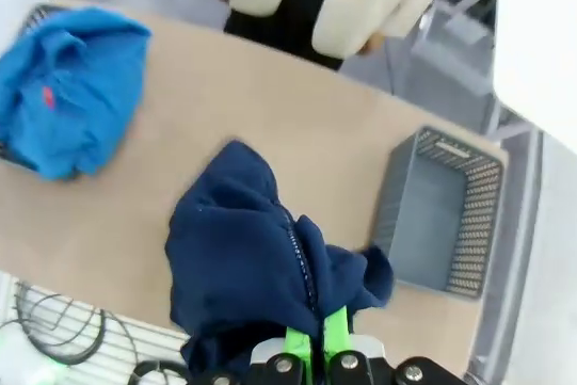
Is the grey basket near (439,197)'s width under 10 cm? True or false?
False.
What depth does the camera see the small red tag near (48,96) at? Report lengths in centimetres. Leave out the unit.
43.9
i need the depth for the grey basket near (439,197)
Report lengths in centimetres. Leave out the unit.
84.4
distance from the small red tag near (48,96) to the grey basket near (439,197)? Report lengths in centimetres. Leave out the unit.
78.1
